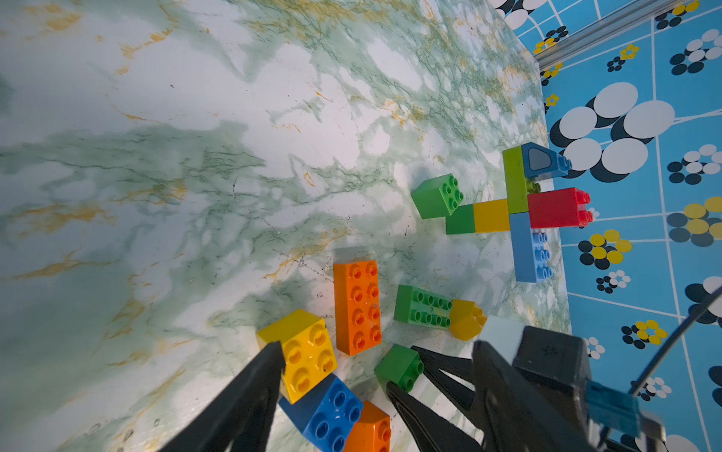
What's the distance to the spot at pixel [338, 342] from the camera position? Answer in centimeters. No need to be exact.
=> 20 centimeters
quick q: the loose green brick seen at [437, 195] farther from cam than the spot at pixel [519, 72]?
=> no
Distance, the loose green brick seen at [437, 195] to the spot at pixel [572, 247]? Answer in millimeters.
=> 599 millimeters
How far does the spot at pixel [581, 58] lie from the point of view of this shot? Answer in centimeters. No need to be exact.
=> 65 centimeters
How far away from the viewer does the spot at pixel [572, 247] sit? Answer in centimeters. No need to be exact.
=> 65 centimeters
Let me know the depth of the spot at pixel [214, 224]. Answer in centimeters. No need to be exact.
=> 16 centimeters
